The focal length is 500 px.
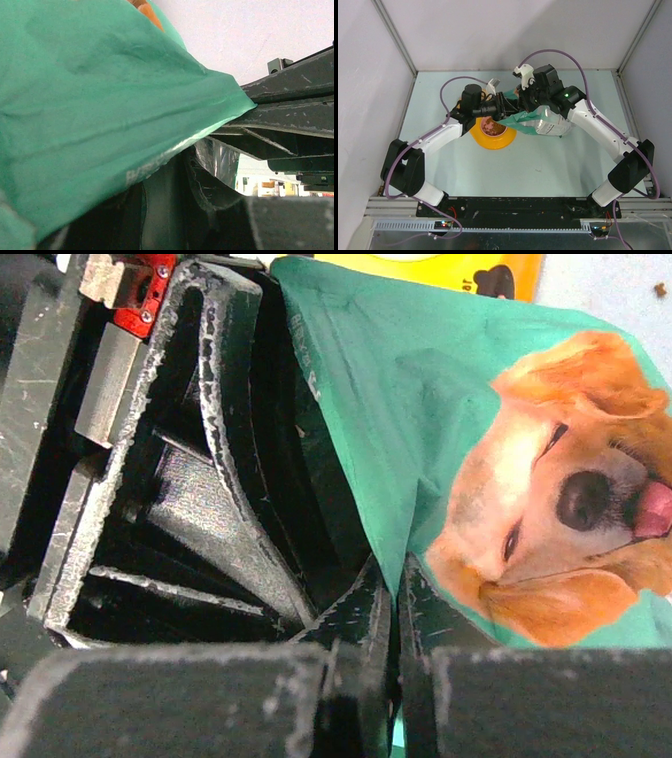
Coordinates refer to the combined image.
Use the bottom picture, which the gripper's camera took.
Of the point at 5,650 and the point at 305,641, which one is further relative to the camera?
the point at 5,650

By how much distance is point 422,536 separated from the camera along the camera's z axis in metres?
0.14

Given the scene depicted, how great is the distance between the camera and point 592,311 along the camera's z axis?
36.5 cm

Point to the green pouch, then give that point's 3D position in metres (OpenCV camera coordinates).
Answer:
(550,490), at (0.070, -0.005, 0.153)

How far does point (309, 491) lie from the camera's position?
14.1 centimetres

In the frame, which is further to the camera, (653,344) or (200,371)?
(653,344)

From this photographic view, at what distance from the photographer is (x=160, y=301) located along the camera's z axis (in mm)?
102

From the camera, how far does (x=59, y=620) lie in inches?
5.03

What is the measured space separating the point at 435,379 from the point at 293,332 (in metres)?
0.05

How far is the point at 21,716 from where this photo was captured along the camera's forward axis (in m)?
0.04

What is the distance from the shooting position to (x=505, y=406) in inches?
6.03

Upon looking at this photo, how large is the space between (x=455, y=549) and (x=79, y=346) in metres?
0.11

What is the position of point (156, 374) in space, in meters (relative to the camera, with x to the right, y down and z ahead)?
(-0.035, -0.026, 0.103)

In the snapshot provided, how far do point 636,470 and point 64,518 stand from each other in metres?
0.17

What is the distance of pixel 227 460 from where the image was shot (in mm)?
111

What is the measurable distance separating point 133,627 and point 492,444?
4.55 inches

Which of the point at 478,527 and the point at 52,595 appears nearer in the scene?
the point at 52,595

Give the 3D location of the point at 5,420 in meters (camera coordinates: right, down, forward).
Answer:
(-0.067, -0.018, 0.110)
